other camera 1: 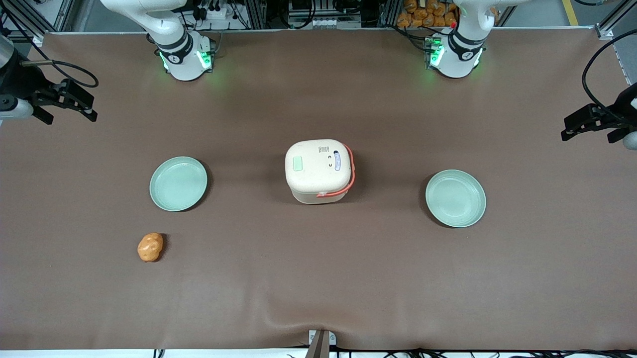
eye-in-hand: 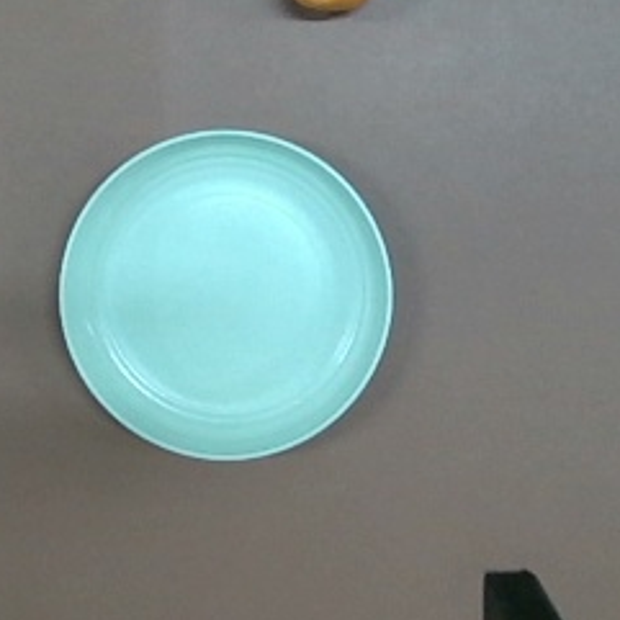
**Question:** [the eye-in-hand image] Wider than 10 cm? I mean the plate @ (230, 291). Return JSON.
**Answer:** {"value": true}

